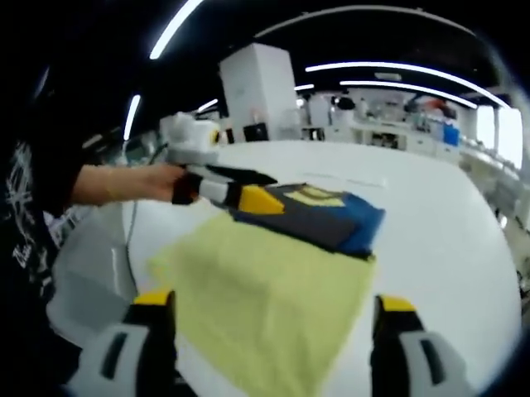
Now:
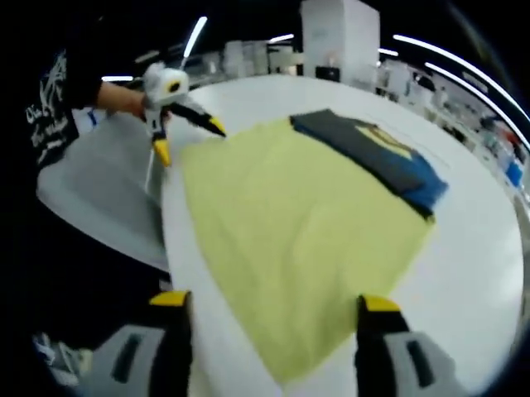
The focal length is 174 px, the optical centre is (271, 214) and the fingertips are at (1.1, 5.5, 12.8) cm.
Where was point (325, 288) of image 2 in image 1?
[294, 353]
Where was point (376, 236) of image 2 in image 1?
[322, 298]
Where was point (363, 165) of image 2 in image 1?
[298, 236]
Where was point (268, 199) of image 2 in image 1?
[229, 299]
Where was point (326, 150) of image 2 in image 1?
[264, 233]
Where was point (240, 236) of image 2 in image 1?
[221, 334]
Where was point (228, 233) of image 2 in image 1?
[209, 334]
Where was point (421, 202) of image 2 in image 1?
[358, 246]
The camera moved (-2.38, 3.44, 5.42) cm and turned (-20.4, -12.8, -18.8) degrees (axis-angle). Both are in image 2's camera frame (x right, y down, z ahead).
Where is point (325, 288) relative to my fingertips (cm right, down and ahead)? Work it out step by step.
Match in image 1: (294, 353)
Lens distortion: too large to triangulate
Depth ≈ 12.6 cm
Right of the camera ≈ 4.3 cm
Down from the camera ≈ 5.9 cm
Offset = (right, down, depth) − fingertips = (4.3, 5.9, 12.6) − (1.1, 5.5, 12.8) = (3.2, 0.4, -0.2) cm
Would the fingertips close on that exact spot? maybe
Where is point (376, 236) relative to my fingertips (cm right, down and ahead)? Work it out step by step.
Match in image 1: (322, 298)
Lens distortion: too large to triangulate
Depth ≈ 15.3 cm
Right of the camera ≈ 10.6 cm
Down from the camera ≈ 2.2 cm
Offset = (right, down, depth) − fingertips = (10.6, 2.2, 15.3) − (1.1, 5.5, 12.8) = (9.5, -3.3, 2.5) cm
Would the fingertips close on that exact spot? no
